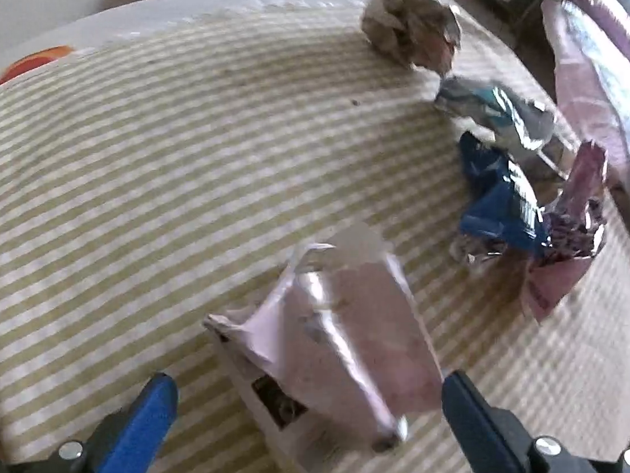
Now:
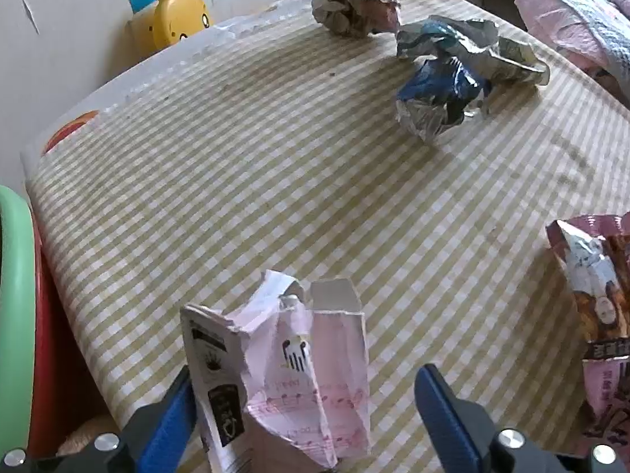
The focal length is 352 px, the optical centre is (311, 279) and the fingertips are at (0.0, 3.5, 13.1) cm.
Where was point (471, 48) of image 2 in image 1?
[524, 139]
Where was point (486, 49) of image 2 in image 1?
[538, 145]
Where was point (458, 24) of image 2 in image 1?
[518, 103]
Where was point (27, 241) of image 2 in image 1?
out of view
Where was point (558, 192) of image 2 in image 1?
[539, 327]
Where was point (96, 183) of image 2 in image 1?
[34, 156]
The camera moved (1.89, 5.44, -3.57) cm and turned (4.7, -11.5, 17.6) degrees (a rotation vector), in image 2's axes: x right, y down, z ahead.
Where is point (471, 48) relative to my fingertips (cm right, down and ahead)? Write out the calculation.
In image 1: (524, 139)
Lens distortion: too large to triangulate
Estimated depth ≈ 19.0 cm
Right of the camera ≈ 11.3 cm
Down from the camera ≈ -16.3 cm
Offset = (right, down, depth) − fingertips = (11.3, -16.3, 19.0) − (0.0, 3.5, 13.1) = (11.3, -19.8, 5.9) cm
Between the fingers? no
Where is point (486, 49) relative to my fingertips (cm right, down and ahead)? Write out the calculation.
In image 1: (538, 145)
Lens distortion: too large to triangulate
Estimated depth ≈ 19.1 cm
Right of the camera ≈ 12.7 cm
Down from the camera ≈ -16.6 cm
Offset = (right, down, depth) − fingertips = (12.7, -16.6, 19.1) − (0.0, 3.5, 13.1) = (12.7, -20.1, 6.0) cm
Between the fingers? no
